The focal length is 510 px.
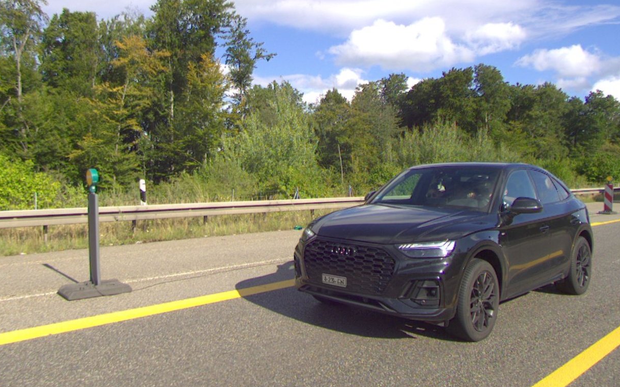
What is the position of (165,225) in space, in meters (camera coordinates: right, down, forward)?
(-3.32, 0.72, 11.36)

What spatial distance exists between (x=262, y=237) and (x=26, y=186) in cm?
1038

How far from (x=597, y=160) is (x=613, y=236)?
182 ft

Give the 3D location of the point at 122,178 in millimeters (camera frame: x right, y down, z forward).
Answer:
(-16281, -1241, 42289)

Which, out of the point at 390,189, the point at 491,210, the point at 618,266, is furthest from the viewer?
the point at 618,266

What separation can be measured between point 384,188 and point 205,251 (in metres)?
4.12

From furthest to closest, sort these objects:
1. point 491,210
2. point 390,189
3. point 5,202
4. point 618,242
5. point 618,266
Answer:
point 5,202 > point 618,242 > point 618,266 > point 390,189 > point 491,210

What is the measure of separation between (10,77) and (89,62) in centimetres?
1442

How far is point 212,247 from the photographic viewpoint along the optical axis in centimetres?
973

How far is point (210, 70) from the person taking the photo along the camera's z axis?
50010 millimetres

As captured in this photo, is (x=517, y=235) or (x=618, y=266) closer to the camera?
(x=517, y=235)

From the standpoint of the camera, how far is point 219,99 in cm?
4828

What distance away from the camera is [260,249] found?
965cm

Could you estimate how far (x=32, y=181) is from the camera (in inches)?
682

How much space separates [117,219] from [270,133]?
92.2 ft

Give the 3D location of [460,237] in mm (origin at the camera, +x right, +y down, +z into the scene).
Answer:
(1282, 365, 4698)

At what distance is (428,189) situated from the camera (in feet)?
23.9

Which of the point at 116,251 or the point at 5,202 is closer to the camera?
the point at 116,251

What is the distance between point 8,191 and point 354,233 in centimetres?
1519

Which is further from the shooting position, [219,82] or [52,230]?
[219,82]

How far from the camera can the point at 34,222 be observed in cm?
908

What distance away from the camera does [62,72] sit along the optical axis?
6540 centimetres

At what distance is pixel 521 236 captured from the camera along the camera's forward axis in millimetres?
5422
